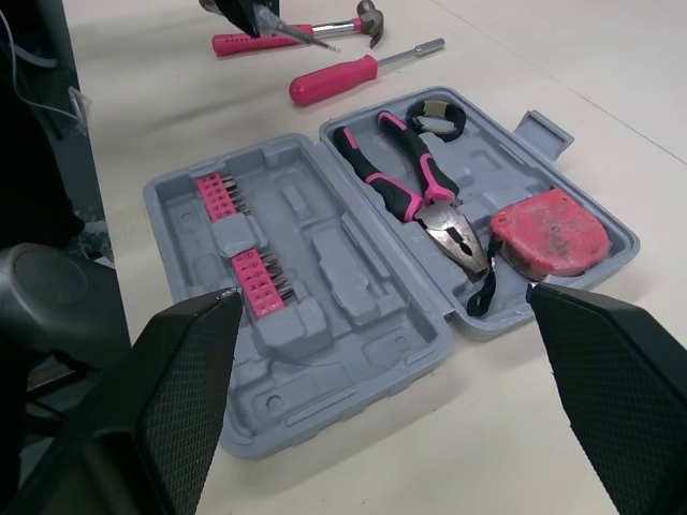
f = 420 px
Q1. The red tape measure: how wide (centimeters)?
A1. roughly 5.9 centimetres

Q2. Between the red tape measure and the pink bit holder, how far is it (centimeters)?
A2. roughly 17.3 centimetres

